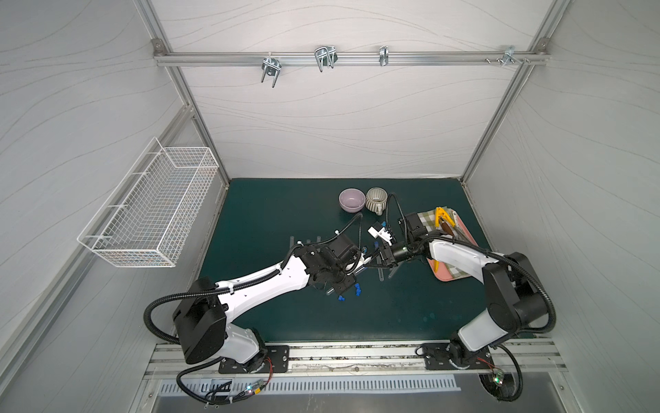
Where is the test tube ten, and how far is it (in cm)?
(393, 269), 92.7 cm
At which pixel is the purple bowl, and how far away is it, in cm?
(352, 200), 112.0 cm
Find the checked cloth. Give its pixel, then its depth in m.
(429, 216), 1.083 m
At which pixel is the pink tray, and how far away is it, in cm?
(445, 220), 106.0 cm
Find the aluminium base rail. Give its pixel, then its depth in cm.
(316, 361), 76.0 cm
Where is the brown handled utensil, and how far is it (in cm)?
(447, 228), 103.9 cm
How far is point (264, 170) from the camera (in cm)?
121.8
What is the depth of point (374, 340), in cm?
78.8
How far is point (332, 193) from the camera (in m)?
1.099
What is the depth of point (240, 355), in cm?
59.2
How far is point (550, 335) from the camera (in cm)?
78.9
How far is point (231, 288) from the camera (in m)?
0.441
